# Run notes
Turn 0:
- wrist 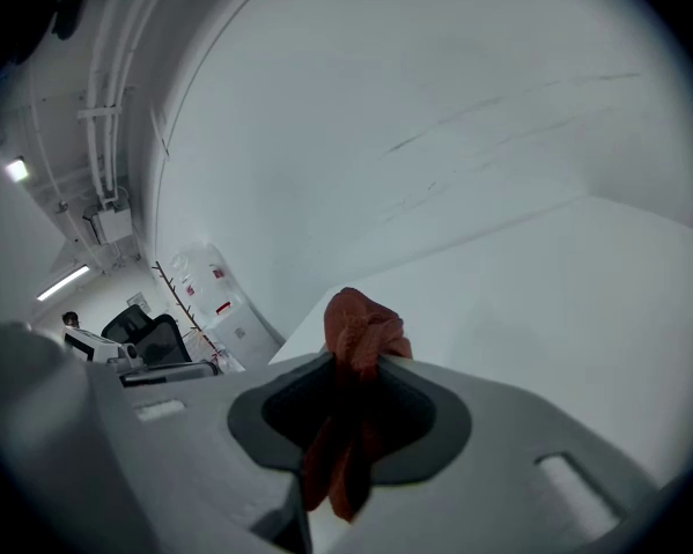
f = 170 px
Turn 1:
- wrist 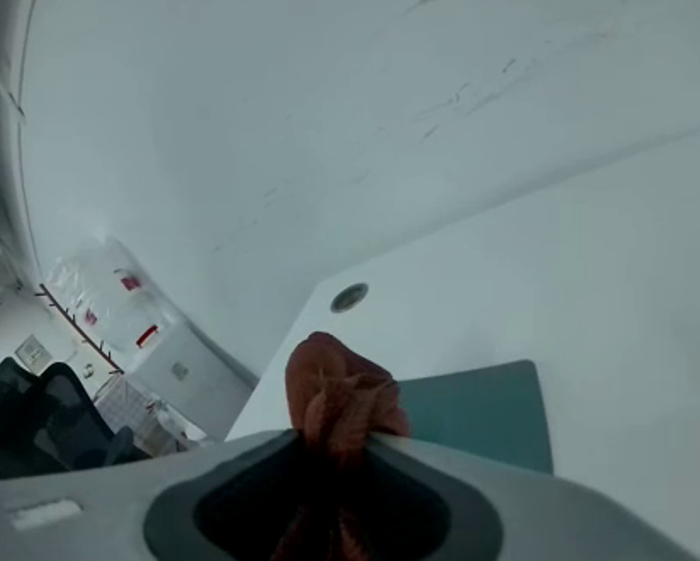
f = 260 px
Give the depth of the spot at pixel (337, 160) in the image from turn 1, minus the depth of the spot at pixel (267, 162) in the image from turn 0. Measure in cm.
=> -13.5cm
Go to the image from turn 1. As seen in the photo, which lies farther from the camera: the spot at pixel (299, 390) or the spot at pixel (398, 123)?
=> The spot at pixel (398, 123)
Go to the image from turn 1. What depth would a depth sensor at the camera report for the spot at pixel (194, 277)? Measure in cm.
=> Around 75.7cm
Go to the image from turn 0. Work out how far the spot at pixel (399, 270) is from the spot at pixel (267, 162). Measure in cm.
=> Around 64.0cm
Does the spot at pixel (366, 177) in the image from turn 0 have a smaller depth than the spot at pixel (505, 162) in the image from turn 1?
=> No
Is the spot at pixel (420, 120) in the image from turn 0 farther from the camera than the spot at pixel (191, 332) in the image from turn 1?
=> No
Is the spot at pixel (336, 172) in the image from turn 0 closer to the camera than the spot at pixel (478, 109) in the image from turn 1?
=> No
